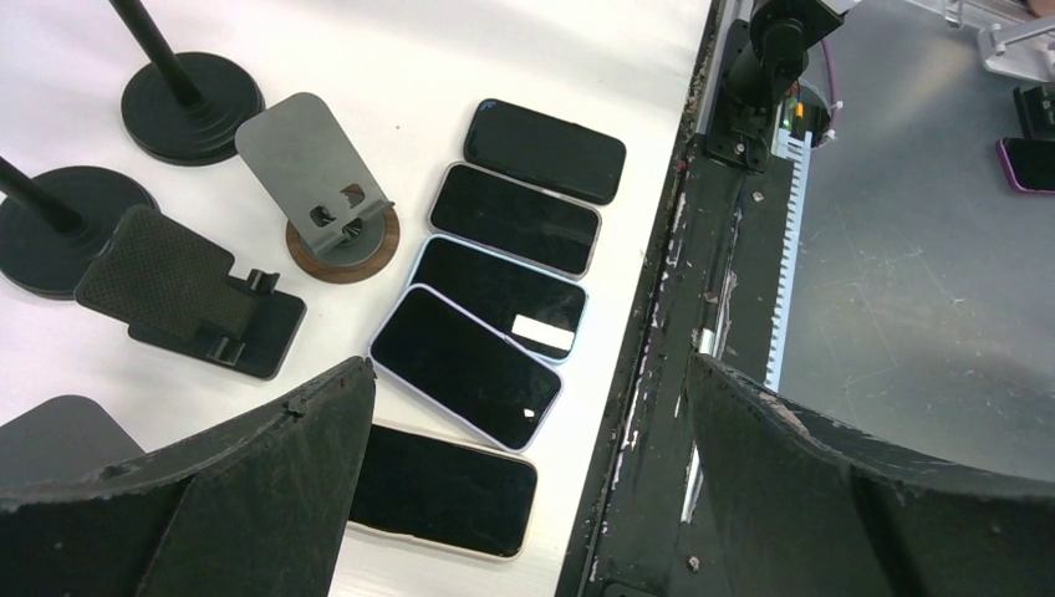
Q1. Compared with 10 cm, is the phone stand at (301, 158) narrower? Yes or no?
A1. yes

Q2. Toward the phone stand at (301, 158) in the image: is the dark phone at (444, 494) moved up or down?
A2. up

